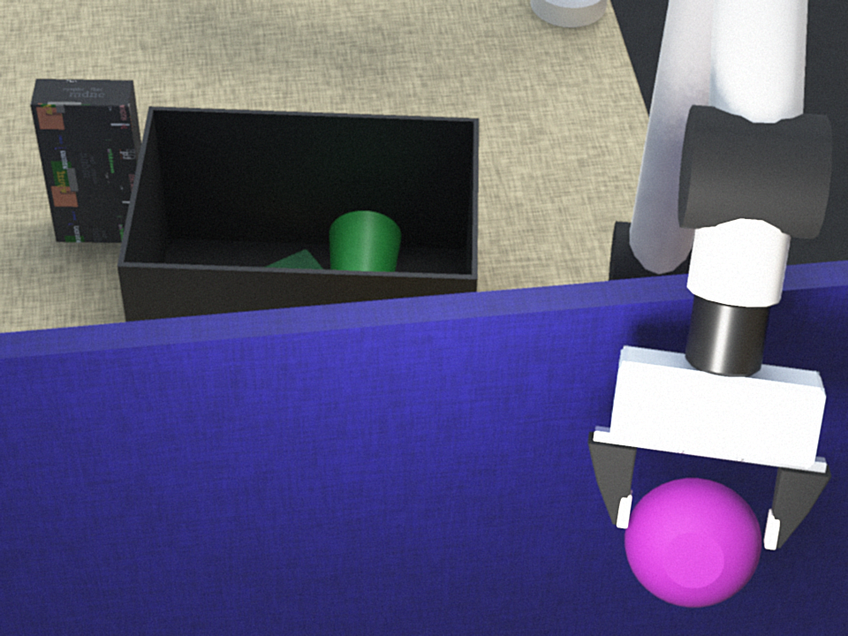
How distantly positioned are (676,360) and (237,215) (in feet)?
2.493

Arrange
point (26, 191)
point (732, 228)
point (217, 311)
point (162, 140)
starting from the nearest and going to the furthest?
point (732, 228) → point (217, 311) → point (162, 140) → point (26, 191)

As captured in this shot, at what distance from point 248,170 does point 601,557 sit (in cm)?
57.8

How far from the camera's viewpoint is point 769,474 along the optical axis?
1.202 metres

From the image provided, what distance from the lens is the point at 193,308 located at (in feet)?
4.912

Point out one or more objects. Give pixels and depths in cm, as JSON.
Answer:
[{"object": "bowl", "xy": [692, 542], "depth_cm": 102.7}]

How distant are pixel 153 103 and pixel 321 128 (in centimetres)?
31.8

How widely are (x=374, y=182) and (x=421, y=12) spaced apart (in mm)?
380

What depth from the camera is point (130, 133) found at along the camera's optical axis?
1.605m

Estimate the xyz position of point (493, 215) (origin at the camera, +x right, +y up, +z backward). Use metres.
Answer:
(0.069, 0.103, -1.751)

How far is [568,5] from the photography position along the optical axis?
1.924 metres

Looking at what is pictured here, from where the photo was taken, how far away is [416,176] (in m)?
1.643

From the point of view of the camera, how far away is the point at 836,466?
47.46 inches

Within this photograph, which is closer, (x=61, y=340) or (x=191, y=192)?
(x=61, y=340)

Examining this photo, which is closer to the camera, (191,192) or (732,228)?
(732,228)

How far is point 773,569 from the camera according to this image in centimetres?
129.4

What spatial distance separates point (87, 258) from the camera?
1699mm

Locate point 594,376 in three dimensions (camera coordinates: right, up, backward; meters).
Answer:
(0.107, -0.037, -1.095)
